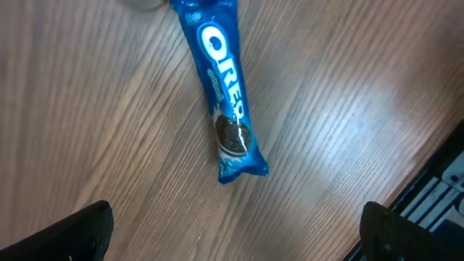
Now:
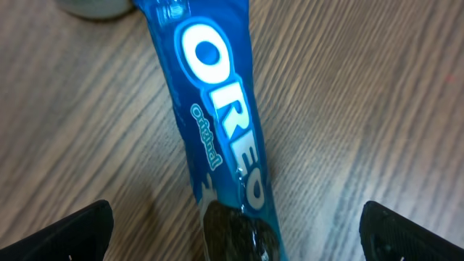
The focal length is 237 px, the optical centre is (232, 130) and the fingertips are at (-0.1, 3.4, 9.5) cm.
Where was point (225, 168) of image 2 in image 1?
[225, 101]
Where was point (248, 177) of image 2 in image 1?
[236, 104]
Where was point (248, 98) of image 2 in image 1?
[236, 65]
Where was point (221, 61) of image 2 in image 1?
[222, 47]
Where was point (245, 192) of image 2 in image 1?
[234, 111]
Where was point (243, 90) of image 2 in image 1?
[234, 62]
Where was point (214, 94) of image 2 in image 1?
[219, 65]
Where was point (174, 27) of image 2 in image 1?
[196, 27]
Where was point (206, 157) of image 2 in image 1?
[216, 95]
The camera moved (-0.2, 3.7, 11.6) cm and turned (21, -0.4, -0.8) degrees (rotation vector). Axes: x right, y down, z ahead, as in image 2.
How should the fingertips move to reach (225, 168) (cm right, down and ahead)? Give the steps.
Match in image 1: (225, 101)
Lens distortion: small
With the camera's turn undone = (225, 101) rotated by (-21, 0.4, 0.8) degrees = (226, 189)
Parallax in y = 189 − 168 = 21 px
Pixels from centre = 189 − 130 = 59 px
Depth = (focal length × move down − pixels from centre × move ahead) / parallax = (237 × 3.7 − 59 × 11.6) / 21 = (876.9 − 684.4) / 21 = 192.5 / 21 = 9.2 cm
Right of the camera = (x − centre x) × depth / focal length = (225 − 232) × 9.2 / 237 = -0.3 cm
Down from the camera = (y − centre y) × depth / focal length = (168 − 130) × 9.2 / 237 = 1.5 cm
From the fingertips = (right, down, depth) − fingertips = (-0.3, 1.5, 9.2) − (-0.1, 3.4, 9.5) = (-0.2, -1.9, -0.3) cm
Between the fingers? no
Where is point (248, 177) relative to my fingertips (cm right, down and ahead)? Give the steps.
Match in image 1: (236, 104)
Lens distortion: small
With the camera's turn undone = (236, 104) rotated by (-21, 0.4, 0.8) degrees = (238, 192)
Parallax in y = 192 − 177 = 15 px
Pixels from centre = 192 − 130 = 62 px
Depth = (focal length × move down − pixels from centre × move ahead) / parallax = (237 × 3.7 − 62 × 11.6) / 15 = (876.9 − 719.2) / 15 = 157.7 / 15 = 10.5 cm
Right of the camera = (x − centre x) × depth / focal length = (248 − 232) × 10.5 / 237 = 0.7 cm
Down from the camera = (y − centre y) × depth / focal length = (177 − 130) × 10.5 / 237 = 2.1 cm
From the fingertips = (right, down, depth) − fingertips = (0.7, 2.1, 10.5) − (-0.1, 3.4, 9.5) = (0.8, -1.3, 1.0) cm
Between the fingers? maybe
